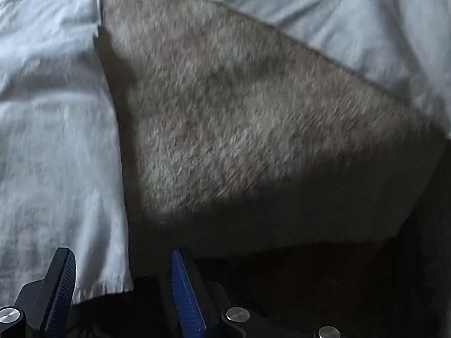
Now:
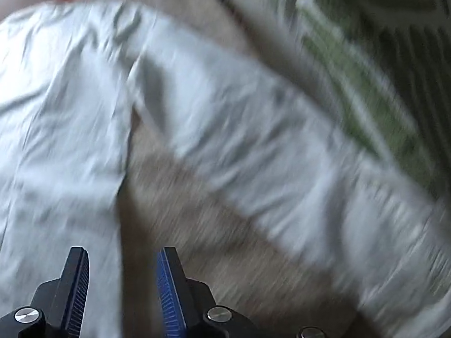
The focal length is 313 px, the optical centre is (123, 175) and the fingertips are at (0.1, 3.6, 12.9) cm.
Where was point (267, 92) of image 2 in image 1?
out of view
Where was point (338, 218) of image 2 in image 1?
[396, 16]
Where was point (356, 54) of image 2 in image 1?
out of view
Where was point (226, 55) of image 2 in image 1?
out of view
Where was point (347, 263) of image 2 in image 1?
[424, 74]
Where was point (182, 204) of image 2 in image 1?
[183, 26]
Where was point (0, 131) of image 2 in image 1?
out of view
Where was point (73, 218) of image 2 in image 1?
[45, 77]
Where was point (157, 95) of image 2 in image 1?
out of view
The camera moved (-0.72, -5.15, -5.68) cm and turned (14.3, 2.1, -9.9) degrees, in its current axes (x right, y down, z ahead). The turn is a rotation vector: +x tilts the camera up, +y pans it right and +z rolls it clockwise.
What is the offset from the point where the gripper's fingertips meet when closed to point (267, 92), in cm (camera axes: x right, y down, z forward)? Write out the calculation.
In image 1: out of view, so can't triangulate
Estimated depth ≈ 22.1 cm
Right of the camera ≈ 11.4 cm
Down from the camera ≈ -6.5 cm
From the fingertips = (right, down, depth) − fingertips = (11.4, -6.5, 22.1) − (0.1, 3.6, 12.9) = (11.3, -10.1, 9.2) cm
Would the fingertips close on that exact spot? no
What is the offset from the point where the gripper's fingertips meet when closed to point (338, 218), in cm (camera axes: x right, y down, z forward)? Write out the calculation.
In image 1: (396, 16)
Lens distortion: too large to triangulate
Estimated depth ≈ 15.4 cm
Right of the camera ≈ 12.9 cm
Down from the camera ≈ 2.6 cm
From the fingertips = (right, down, depth) − fingertips = (12.9, 2.6, 15.4) − (0.1, 3.6, 12.9) = (12.8, -1.0, 2.5) cm
Would the fingertips close on that exact spot? no
